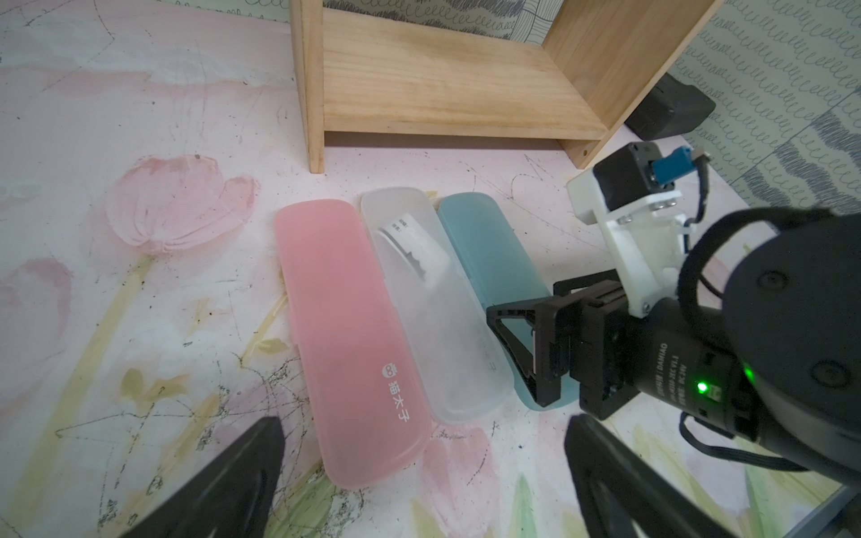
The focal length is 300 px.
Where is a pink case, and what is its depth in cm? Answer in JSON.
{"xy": [369, 406], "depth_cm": 20.8}
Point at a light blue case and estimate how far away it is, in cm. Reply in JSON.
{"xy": [494, 258], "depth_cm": 30.4}
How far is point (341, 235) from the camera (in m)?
0.271
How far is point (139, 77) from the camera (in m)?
0.326
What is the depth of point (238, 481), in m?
0.073
